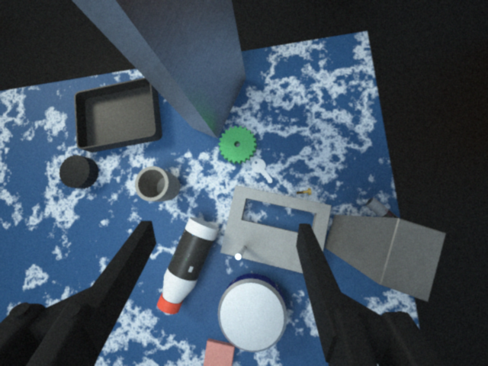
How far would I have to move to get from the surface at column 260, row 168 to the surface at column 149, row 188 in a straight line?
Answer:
~6.3 inches
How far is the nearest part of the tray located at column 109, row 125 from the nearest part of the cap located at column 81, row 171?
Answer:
~0.4 inches
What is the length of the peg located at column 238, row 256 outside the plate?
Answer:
~2.4 inches
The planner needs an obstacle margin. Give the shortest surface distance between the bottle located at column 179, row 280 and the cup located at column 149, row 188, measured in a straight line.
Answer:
~1.6 inches
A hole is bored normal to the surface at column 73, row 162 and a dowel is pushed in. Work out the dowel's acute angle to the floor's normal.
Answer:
~0°
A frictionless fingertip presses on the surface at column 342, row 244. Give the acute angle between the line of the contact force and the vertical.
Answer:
~90°
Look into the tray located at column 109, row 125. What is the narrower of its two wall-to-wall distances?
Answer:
~3.5 inches
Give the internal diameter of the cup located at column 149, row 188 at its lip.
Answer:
~1.4 inches
